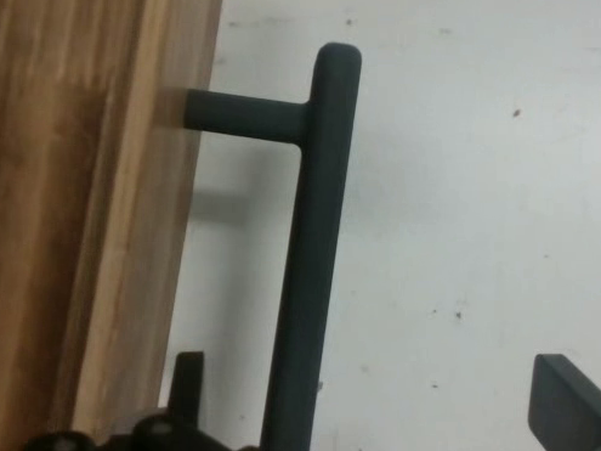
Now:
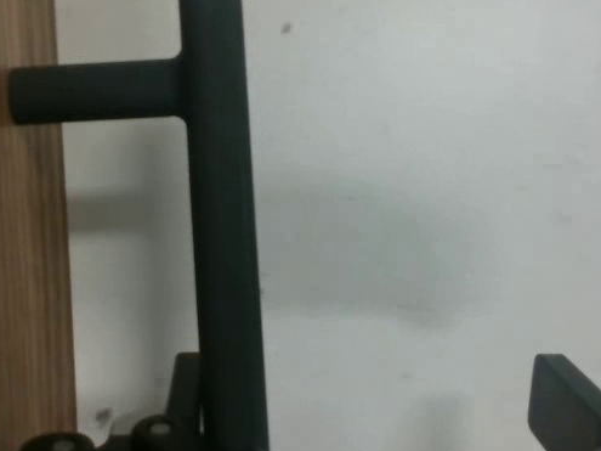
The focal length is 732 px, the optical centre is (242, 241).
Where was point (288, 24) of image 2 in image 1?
[521, 110]
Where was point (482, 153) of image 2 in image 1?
out of view
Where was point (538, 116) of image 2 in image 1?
out of view
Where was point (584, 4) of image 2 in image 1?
out of view
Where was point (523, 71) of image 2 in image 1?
out of view
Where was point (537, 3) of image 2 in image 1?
out of view
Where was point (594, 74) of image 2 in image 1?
out of view
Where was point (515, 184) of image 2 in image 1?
out of view
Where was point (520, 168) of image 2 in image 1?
out of view
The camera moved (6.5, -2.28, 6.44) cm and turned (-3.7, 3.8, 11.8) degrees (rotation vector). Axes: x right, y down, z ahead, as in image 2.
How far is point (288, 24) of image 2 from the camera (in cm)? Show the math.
Same point in image 1: (521, 110)
Lens distortion: small
Without the rotation = (521, 110) rotated by (3.7, -3.8, -11.8) degrees = (434, 15)
Parallax in x = 434 - 288 = 146 px
Pixels from centre = 434 - 242 = 192 px
Depth = (focal length * move right - pixels from centre * move ahead) / parallax = (732 * 6.5 - 192 * 6.44) / 146 = (4758 - 1236.48) / 146 = 3521.52 / 146 = 24.1 cm
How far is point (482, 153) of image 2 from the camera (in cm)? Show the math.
Same point in image 1: out of view, so can't triangulate
Depth ≈ 24.5 cm
